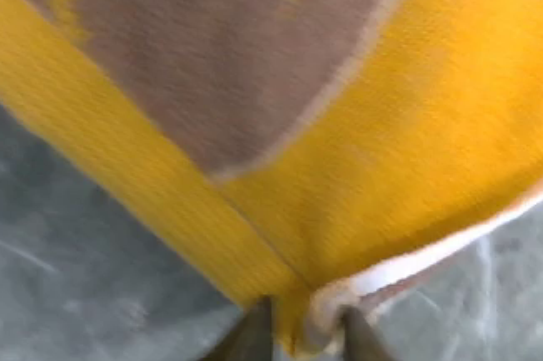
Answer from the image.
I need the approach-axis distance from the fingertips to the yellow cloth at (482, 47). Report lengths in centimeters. Around 4.6 cm forward.
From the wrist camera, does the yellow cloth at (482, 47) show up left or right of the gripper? I'm going with right.
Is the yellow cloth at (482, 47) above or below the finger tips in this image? The yellow cloth at (482, 47) appears above the finger tips in the image.
